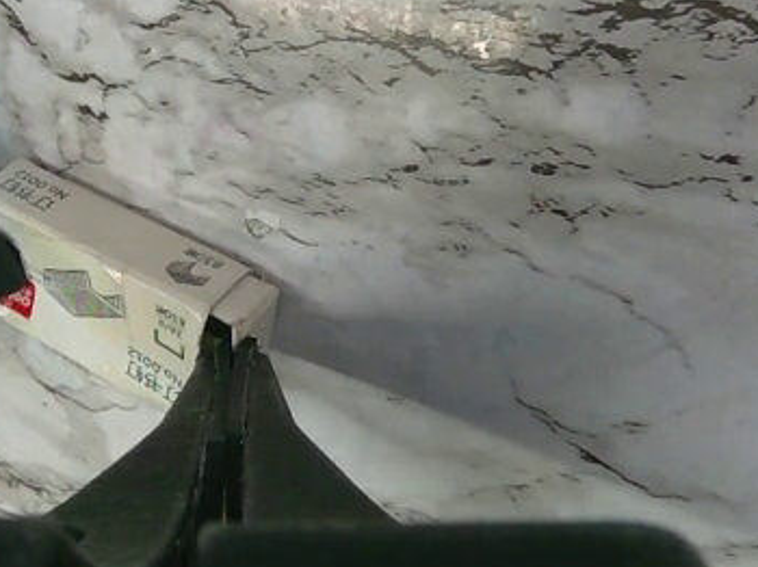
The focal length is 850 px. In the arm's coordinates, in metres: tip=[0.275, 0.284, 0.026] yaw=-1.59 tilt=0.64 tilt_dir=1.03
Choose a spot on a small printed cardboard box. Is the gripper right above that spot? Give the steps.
Small printed cardboard box: at (120, 295)
Spot straight below the gripper: (273, 335)
Offset right in the picture ≈ -0.023 m
Offset up in the picture ≈ 0.010 m
Picture right, in the arm's axes = (cos(yaw), sin(yaw)) = (cos(-1.59), sin(-1.59)) = (-0.019, -1.000)
Picture up, in the arm's axes = (-sin(yaw), cos(yaw)) = (1.000, -0.019)
Move = offset right * picture right + offset up * picture up = -0.023 * (-0.019, -1.000) + 0.010 * (1.000, -0.019) = (0.010, 0.023) m
New position = tip + move = (0.275, 0.284) + (0.010, 0.023) = (0.285, 0.307) m
Distance to move = sqrt(0.010^2 + 0.023^2) = 0.025 m
Lined up (within 0.02 m)? 0.025 >= 0.02, so no
